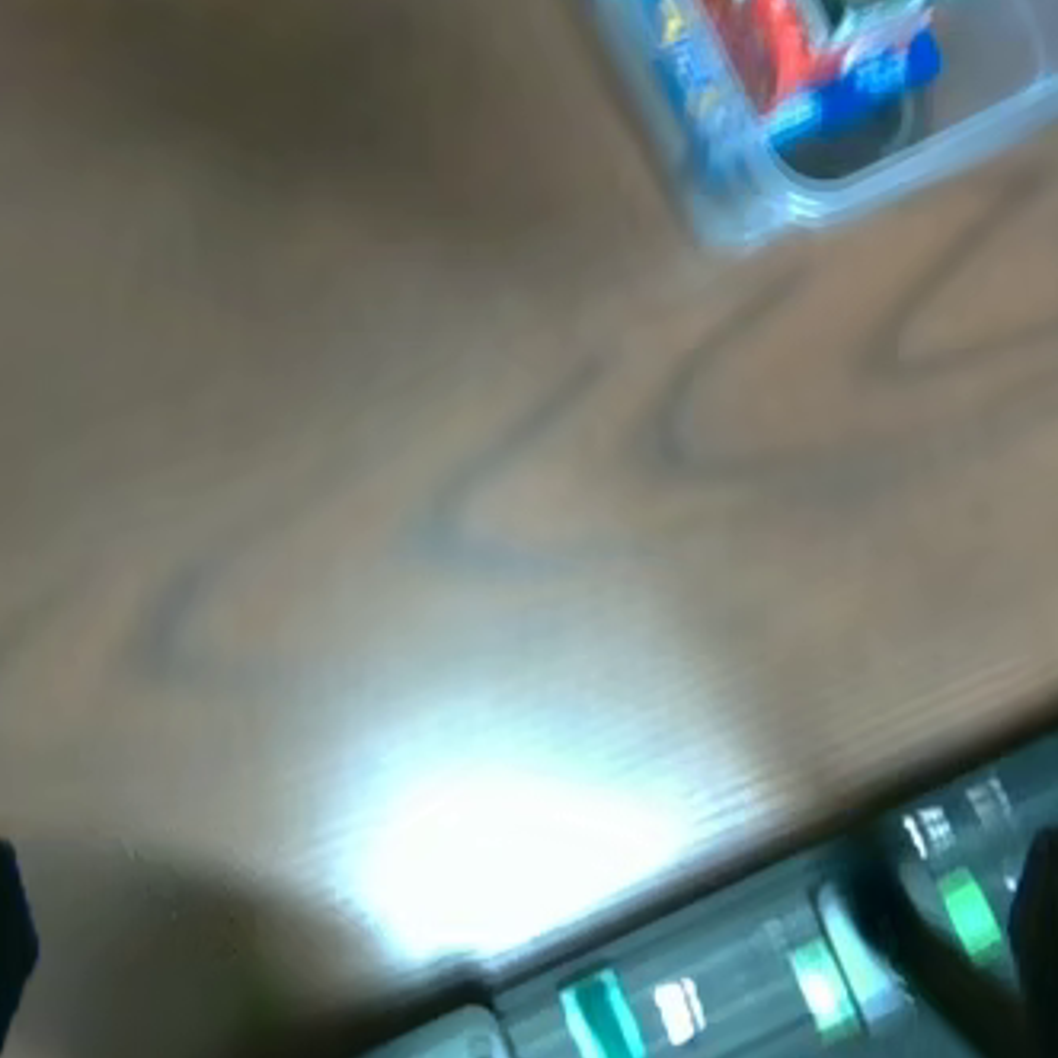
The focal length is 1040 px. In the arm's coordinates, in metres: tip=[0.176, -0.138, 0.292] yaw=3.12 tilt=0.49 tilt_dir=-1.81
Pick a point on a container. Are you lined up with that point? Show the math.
Container: at (1040, 17)
Going straight down, the gripper lands at: (403, 622)
Offset right in the image ~ 0.202 m
Offset up in the image ~ 0.201 m
Image right, in the arm's axes = (cos(yaw), sin(yaw)) = (cos(3.12), sin(3.12)) = (-1.000, 0.022)
Image up, in the arm's axes = (-sin(yaw), cos(yaw)) = (-0.022, -1.000)
Move = offset right * image right + offset up * image up = 0.202 * (-1.000, 0.022) + 0.201 * (-0.022, -1.000) = (-0.206, -0.197) m
New position = tip + move = (0.176, -0.138) + (-0.206, -0.197) = (-0.030, -0.335) m
Distance to move = sqrt((-0.206)**2 + (-0.197)**2) = 0.285 m
Lined up (within 0.02 m)? 0.285 >= 0.02, so no
